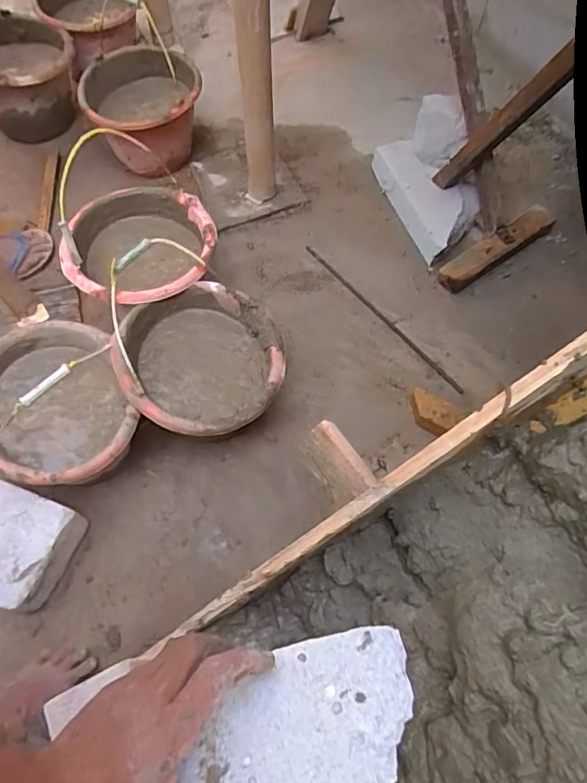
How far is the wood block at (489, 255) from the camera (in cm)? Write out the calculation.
Edge pixels: (441, 284), (549, 212)
Physical size ≈ 30.9 cm
Size in the image = √((549 − 441)² + (284 − 212)²) = 130 px
Focal length ≈ 530 px
Depth = focal length × physical size / size in the image = 530 × 30.9 / 130 = 126.0 cm
